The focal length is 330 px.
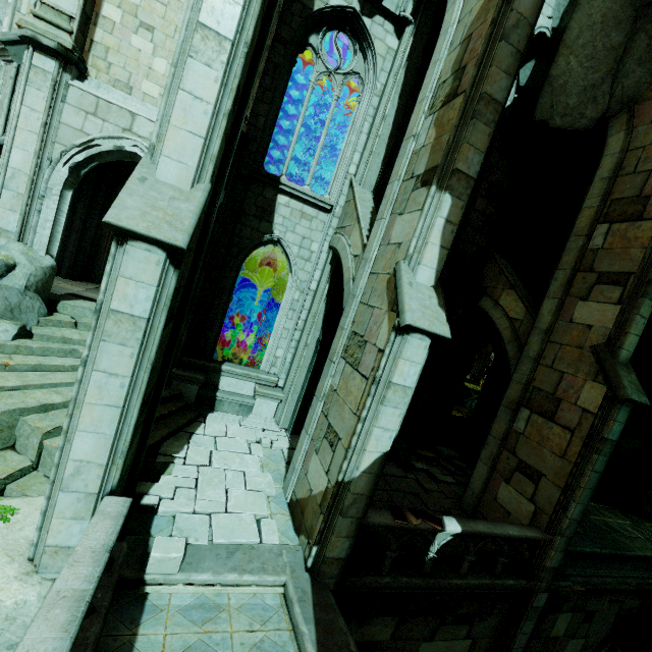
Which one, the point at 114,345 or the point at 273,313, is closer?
the point at 114,345

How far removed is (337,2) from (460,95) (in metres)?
6.78

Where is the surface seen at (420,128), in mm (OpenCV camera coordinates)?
(1986, -4155, 6871)

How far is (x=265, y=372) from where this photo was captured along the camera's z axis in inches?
440

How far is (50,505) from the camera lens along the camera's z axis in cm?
448

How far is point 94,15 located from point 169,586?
12.6 m

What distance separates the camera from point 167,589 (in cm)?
500

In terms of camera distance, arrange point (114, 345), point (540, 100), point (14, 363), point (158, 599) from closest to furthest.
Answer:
point (114, 345) < point (158, 599) < point (14, 363) < point (540, 100)

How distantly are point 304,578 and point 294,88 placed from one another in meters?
12.9

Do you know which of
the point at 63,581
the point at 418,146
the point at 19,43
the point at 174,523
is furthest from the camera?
the point at 19,43

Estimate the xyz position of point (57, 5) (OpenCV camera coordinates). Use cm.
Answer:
(-619, -739, 752)

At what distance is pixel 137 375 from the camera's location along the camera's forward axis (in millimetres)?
4438

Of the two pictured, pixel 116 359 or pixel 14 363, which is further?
pixel 14 363

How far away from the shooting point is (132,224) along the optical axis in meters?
3.83

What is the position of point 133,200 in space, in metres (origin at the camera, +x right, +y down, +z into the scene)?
(-2.36, -1.54, 4.00)

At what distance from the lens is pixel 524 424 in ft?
29.9

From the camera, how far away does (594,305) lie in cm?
830

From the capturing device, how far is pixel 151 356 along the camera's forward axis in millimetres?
4488

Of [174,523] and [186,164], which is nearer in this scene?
[186,164]

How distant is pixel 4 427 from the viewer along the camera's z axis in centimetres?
622

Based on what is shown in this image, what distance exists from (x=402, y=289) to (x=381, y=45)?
9246 mm

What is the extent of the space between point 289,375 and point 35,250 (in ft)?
25.3

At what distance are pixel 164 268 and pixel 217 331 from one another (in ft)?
21.2
